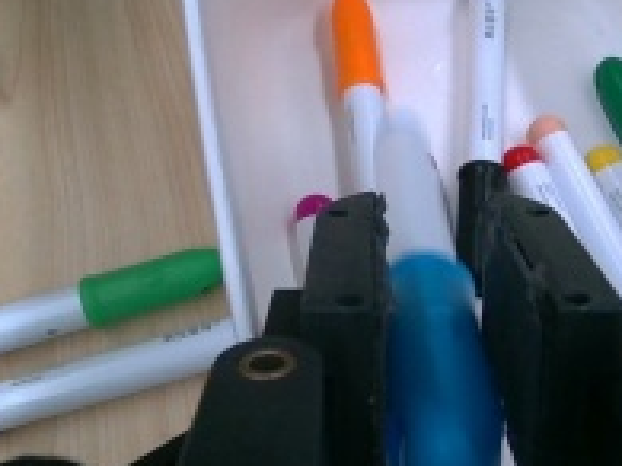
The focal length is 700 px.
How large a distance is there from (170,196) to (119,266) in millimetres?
31

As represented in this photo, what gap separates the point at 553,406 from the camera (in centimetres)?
7.5

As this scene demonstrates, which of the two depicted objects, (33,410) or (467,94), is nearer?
(33,410)

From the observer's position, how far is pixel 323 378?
70 mm

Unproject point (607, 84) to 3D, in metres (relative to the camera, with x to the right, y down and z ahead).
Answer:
(0.116, -0.058, 0.258)

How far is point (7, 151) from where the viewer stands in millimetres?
262

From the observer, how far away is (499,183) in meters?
0.24

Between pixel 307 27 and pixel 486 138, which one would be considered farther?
pixel 307 27

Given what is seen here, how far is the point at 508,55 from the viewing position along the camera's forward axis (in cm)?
27.4

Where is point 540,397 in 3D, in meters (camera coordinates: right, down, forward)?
(0.025, 0.018, 0.075)

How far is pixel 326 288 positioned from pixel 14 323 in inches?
6.80

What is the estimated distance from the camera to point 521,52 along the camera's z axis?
0.27m

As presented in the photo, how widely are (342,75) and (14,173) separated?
4.86 inches

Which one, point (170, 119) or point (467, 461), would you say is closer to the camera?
point (467, 461)

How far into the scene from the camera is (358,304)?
78 mm

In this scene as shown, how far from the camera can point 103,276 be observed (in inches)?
9.06

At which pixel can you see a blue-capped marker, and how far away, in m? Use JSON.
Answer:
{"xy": [435, 378], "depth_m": 0.089}

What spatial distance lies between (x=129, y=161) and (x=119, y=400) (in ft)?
0.28
